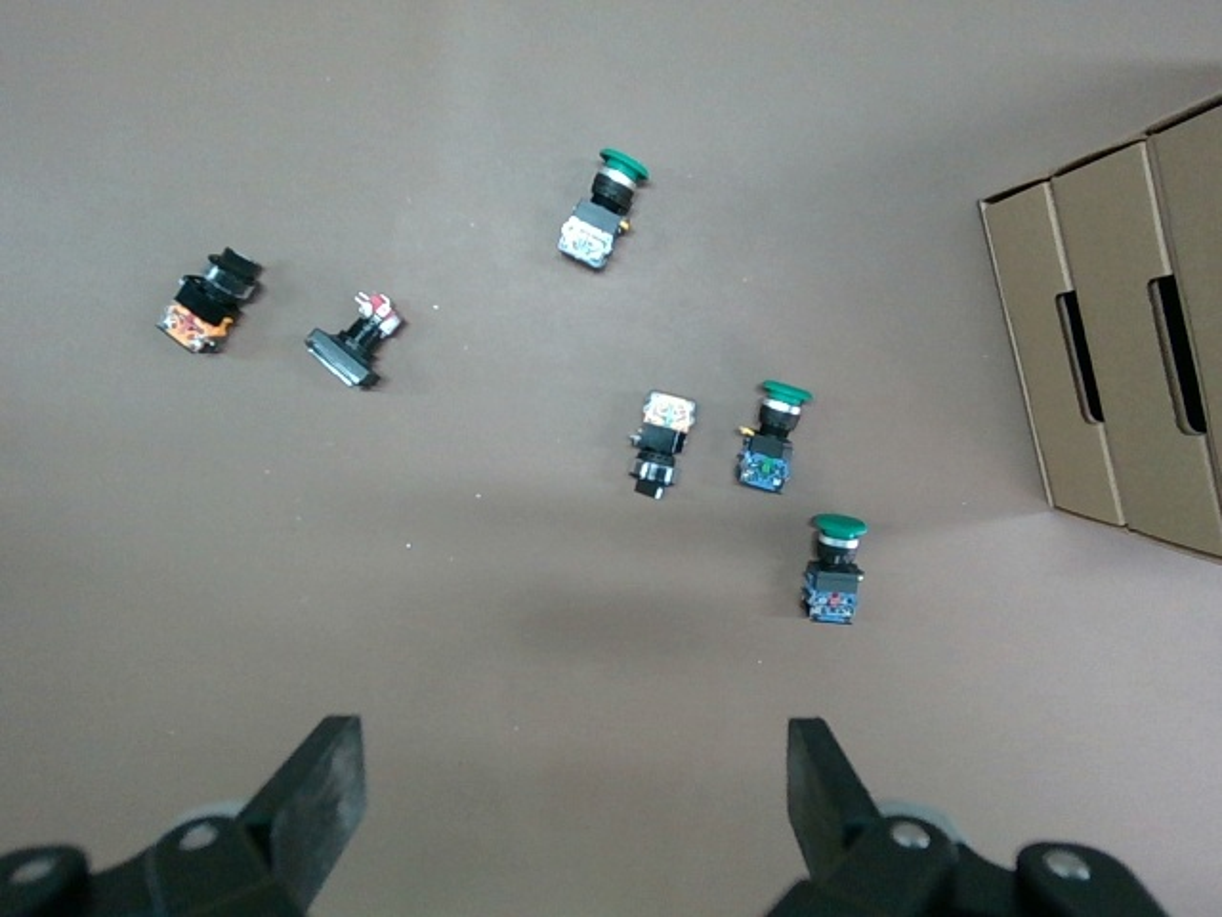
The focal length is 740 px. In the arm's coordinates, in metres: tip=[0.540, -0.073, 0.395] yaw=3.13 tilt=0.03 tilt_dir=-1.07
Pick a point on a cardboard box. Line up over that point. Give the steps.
Cardboard box: at (1104, 247)
Going straight down, the gripper lands at: (604, 491)
Offset right in the image ≈ 0.298 m
Offset up in the image ≈ 0.155 m
Image right, in the arm's axes = (cos(yaw), sin(yaw)) = (cos(3.13), sin(3.13)) = (-1.000, 0.012)
Image up, in the arm's axes = (-sin(yaw), cos(yaw)) = (-0.012, -1.000)
Move = offset right × image right + offset up × image up = 0.298 × (-1.000, 0.012) + 0.155 × (-0.012, -1.000) = (-0.300, -0.151) m
New position = tip + move = (0.540, -0.073) + (-0.300, -0.151) = (0.240, -0.224) m
Distance to move = √((-0.300)² + (-0.151)²) = 0.336 m
Lined up before moving (within 0.02 m)? 0.336 ≥ 0.02, so no
